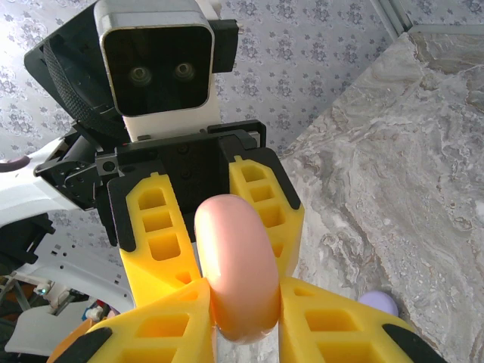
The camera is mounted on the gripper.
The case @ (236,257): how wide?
2.1 cm
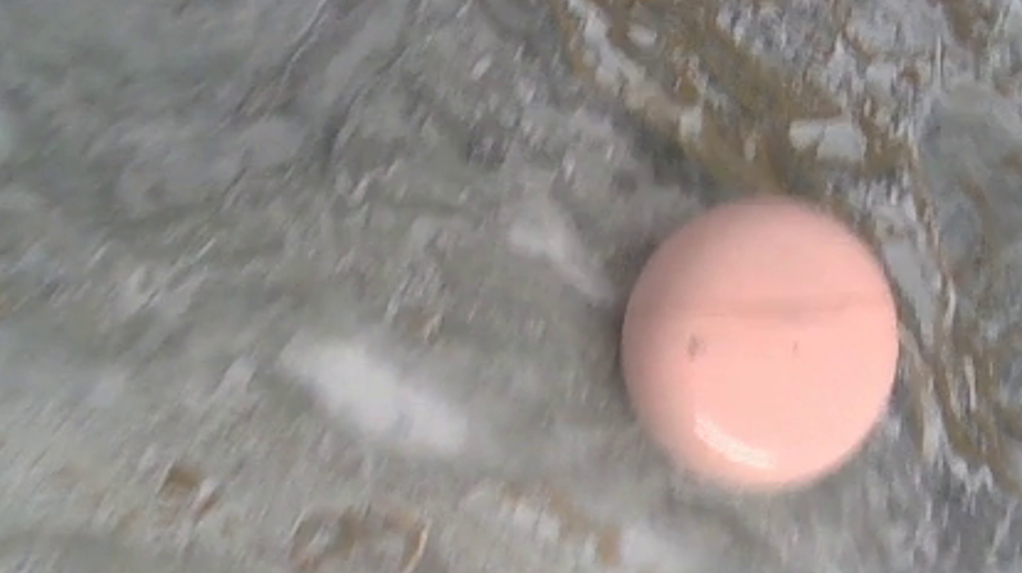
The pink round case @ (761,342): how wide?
4.7 cm
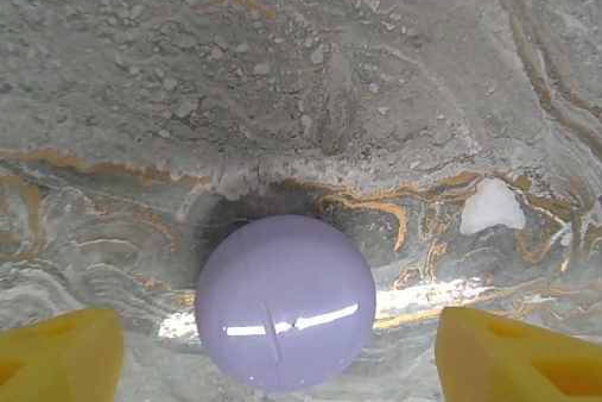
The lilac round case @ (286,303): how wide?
4.9 cm
